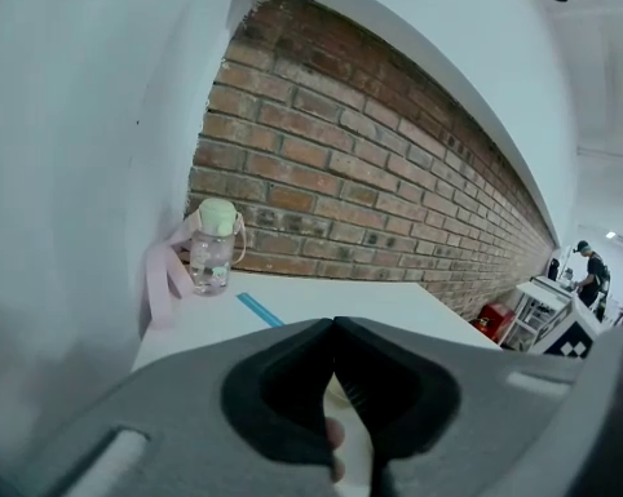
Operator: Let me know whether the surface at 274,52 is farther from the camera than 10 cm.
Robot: Yes.
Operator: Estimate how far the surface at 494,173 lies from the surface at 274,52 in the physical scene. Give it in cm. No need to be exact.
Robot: 106 cm.
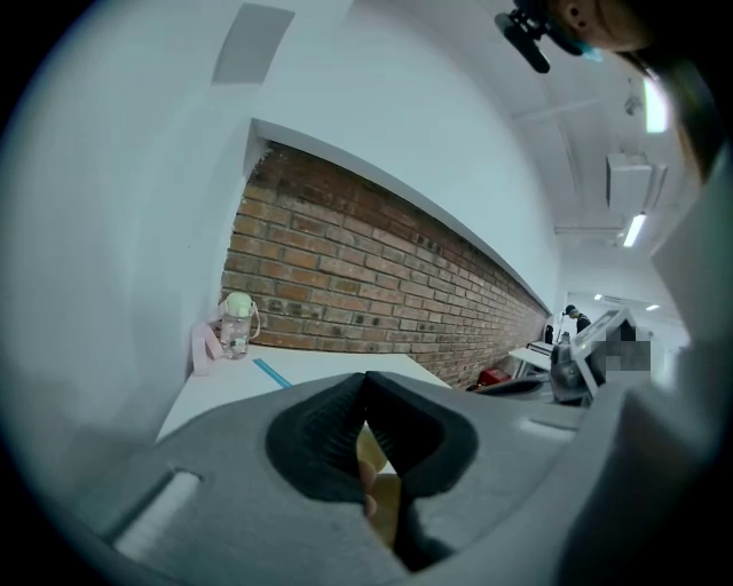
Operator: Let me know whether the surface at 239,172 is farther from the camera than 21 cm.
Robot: Yes.
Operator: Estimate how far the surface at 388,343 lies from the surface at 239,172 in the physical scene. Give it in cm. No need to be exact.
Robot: 87 cm.
